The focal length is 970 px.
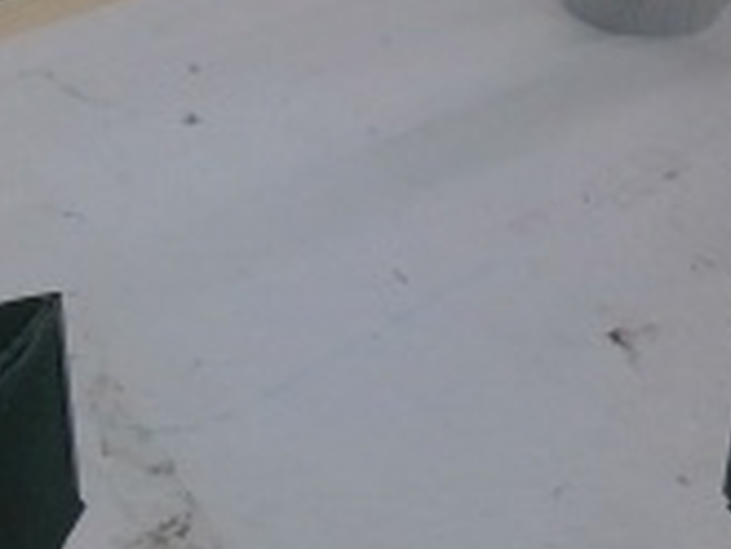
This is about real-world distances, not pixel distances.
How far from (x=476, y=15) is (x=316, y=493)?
231 millimetres

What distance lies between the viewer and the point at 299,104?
32.2 centimetres

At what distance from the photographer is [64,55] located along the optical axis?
0.347 metres

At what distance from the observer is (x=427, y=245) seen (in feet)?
0.874

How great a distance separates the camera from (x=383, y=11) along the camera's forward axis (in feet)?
1.235

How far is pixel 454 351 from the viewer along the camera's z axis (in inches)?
9.27

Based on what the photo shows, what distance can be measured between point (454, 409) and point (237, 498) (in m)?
0.054

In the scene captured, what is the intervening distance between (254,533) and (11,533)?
4.44 inches

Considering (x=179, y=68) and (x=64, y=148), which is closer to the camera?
(x=64, y=148)

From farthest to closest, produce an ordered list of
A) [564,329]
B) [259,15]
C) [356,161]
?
[259,15]
[356,161]
[564,329]

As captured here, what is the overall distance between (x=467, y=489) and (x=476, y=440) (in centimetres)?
1.4

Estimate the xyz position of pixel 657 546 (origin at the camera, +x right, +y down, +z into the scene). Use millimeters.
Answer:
(59, 55, 194)

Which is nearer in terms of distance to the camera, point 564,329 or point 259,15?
point 564,329

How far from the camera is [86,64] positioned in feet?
1.121

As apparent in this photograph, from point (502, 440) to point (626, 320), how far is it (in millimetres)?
53

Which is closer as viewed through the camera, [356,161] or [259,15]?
[356,161]

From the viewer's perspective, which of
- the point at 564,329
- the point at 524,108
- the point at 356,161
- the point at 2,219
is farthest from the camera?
the point at 524,108

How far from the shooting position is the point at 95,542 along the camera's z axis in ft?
0.624

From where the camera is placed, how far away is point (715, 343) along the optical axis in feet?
0.785

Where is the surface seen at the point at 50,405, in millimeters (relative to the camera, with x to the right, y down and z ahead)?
(-32, 13, 96)

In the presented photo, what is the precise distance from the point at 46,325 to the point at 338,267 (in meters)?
0.165

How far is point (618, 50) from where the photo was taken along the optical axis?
354 mm

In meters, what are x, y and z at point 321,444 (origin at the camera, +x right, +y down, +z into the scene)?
(-0.010, 0.038, 0.212)
